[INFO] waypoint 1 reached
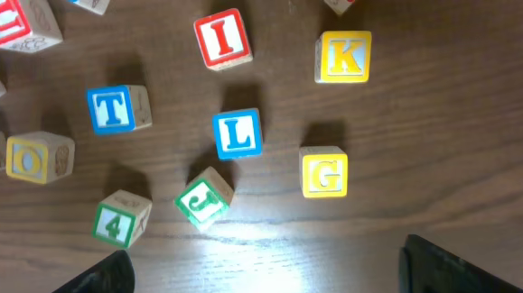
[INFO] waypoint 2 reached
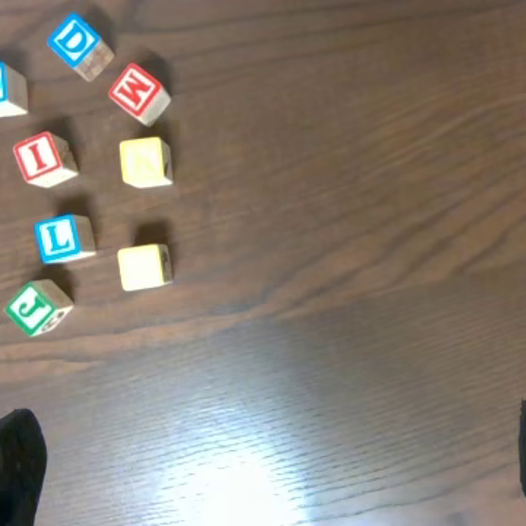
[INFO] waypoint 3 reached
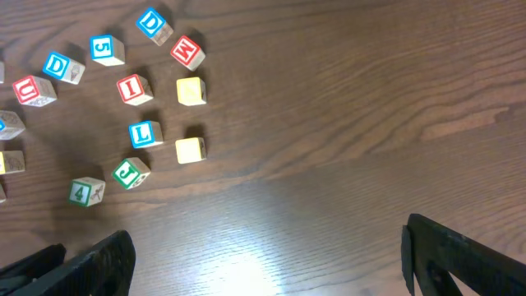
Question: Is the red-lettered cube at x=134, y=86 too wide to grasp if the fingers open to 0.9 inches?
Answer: Yes

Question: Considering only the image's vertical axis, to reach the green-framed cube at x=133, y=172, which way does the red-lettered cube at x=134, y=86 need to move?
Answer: Down

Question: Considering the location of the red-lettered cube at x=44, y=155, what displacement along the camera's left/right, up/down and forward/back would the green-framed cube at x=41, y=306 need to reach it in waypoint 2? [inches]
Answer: Right by 0.1 inches / up by 4.4 inches / back by 0.1 inches

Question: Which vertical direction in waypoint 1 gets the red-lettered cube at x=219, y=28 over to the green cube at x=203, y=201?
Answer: Down

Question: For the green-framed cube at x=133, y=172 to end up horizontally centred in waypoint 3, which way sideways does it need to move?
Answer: Right

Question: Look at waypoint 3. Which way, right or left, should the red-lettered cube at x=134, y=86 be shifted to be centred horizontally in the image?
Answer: Right

